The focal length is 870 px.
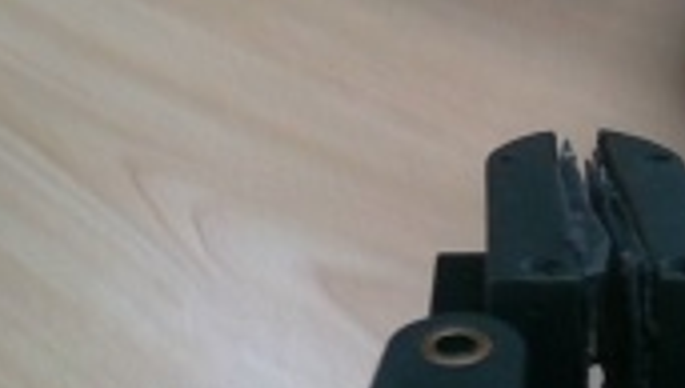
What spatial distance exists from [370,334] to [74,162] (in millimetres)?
109

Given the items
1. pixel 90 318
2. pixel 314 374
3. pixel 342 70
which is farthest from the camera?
pixel 342 70

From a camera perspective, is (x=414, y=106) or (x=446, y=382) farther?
(x=414, y=106)

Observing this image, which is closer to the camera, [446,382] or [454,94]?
[446,382]

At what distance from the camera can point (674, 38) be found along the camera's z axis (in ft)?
0.879

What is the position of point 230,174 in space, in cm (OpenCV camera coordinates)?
(-3.1, -0.6, 25.8)

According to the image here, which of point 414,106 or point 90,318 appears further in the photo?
point 414,106

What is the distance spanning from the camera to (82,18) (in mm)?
316

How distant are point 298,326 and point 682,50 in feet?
0.487

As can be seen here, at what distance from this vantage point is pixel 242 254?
239mm

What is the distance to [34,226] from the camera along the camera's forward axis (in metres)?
0.256

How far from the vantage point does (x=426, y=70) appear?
274 mm

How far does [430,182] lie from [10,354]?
0.372ft

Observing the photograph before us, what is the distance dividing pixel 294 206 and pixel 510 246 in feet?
0.545

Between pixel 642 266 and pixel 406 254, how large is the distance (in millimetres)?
154

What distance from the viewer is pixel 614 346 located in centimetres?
8.0

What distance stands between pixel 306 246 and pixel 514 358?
0.170 m

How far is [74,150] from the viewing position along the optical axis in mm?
273

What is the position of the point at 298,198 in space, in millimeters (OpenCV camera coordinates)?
(-11, 1, 248)

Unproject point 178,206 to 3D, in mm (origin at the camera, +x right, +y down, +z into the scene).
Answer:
(-44, 3, 253)

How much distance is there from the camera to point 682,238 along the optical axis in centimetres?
7.8

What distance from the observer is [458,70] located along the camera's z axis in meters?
0.272

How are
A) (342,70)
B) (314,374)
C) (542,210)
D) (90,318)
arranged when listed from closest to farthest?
(542,210)
(314,374)
(90,318)
(342,70)
